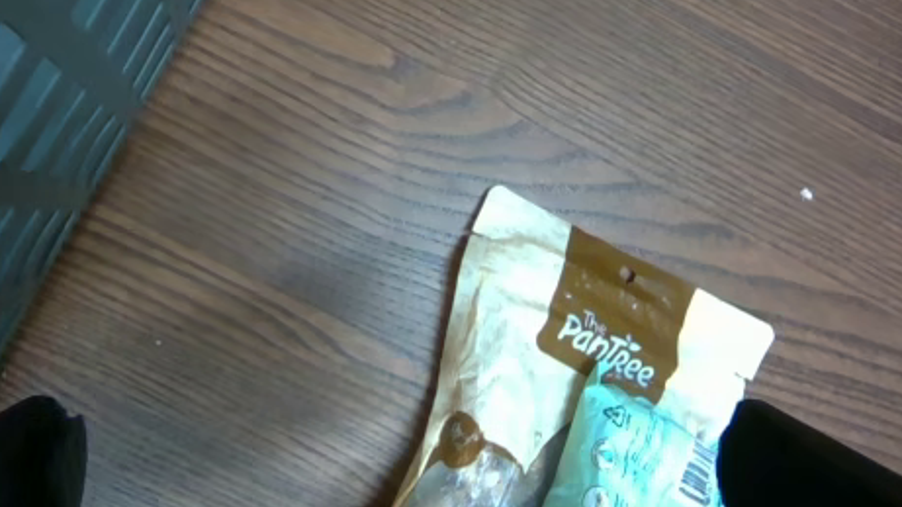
What's the approach-axis offset to the brown snack bag located at (566, 308) from the fingertips? Roughly 16.3 cm.
Would you say the brown snack bag located at (566, 308) is left or right of the gripper? Right.
